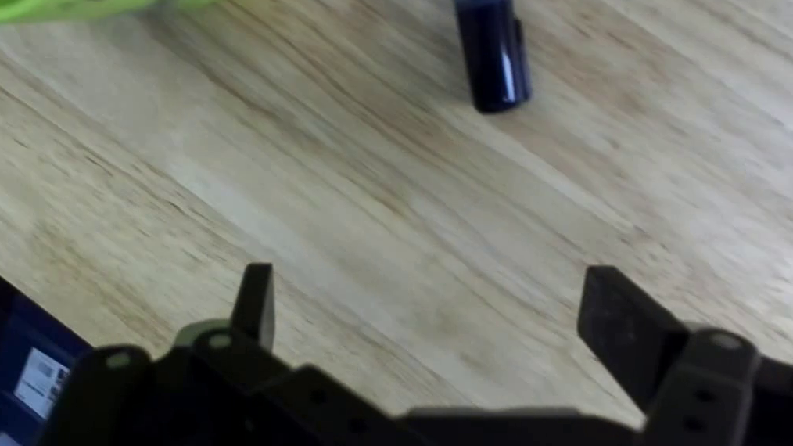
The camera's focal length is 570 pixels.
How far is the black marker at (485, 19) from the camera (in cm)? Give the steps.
Real size ~ 1.7 cm
Opposite edges: (458, 25), (513, 14)
Size in pixels = sqrt((513 - 458)**2 + (25 - 14)**2) = 56 px
Depth = focal length * real size / size in pixels = 570 * 1.7 / 56 = 17.3 cm
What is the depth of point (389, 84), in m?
0.214
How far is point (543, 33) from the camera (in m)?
0.192
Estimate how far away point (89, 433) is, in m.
0.089
